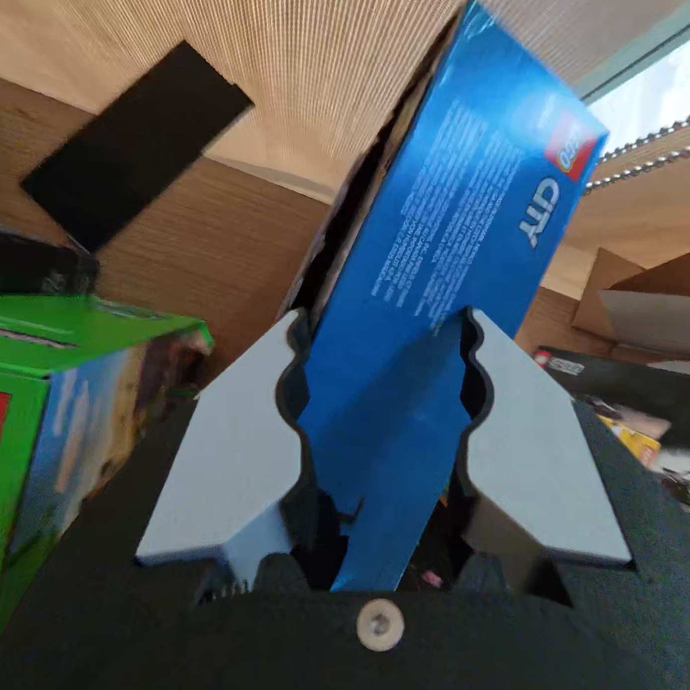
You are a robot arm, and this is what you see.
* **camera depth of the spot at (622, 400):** 11.9 in.
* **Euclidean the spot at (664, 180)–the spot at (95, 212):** 17.4 in.
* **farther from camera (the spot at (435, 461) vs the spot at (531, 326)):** The spot at (531, 326).
